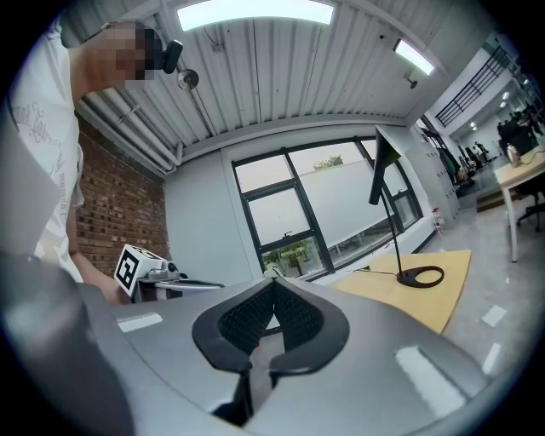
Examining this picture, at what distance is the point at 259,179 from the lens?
2.055m

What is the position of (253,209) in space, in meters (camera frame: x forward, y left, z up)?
(1.928, 0.326, 0.088)

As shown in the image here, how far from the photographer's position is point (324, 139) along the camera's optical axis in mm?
2193

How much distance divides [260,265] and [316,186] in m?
1.518

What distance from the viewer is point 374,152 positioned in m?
2.323

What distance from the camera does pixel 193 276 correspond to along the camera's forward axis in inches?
55.46

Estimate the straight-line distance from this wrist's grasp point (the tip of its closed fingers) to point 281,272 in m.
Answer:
1.659

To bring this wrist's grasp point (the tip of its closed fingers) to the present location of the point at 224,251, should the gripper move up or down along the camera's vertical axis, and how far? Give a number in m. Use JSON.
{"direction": "down", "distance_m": 0.405}

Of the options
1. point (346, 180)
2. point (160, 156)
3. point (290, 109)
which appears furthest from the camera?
point (346, 180)

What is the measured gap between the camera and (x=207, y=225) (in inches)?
61.55

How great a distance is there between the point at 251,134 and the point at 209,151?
0.701 m

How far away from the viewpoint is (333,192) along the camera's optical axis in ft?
6.679

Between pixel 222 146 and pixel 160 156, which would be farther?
pixel 222 146

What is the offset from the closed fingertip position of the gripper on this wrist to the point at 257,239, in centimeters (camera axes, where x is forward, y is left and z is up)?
(170.0, 23.9, -30.5)

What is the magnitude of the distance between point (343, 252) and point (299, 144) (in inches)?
80.33

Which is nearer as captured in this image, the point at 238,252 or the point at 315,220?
the point at 238,252

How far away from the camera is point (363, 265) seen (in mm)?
1499

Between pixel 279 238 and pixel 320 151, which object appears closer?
pixel 279 238

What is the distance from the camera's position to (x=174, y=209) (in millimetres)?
1600

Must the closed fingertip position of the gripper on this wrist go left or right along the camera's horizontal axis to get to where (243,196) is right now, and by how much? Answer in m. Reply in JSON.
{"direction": "left", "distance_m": 0.462}

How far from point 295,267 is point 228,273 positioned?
3.083ft

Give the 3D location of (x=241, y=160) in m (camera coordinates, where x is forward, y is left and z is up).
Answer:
(2.106, 0.583, 0.951)

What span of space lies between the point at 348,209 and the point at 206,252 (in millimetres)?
2237

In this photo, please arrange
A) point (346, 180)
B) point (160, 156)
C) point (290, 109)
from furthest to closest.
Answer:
point (346, 180) → point (290, 109) → point (160, 156)

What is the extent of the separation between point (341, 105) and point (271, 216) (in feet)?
7.859

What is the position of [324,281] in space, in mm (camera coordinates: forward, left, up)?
(1503, -654, -872)

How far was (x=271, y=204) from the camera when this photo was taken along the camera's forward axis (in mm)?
1949
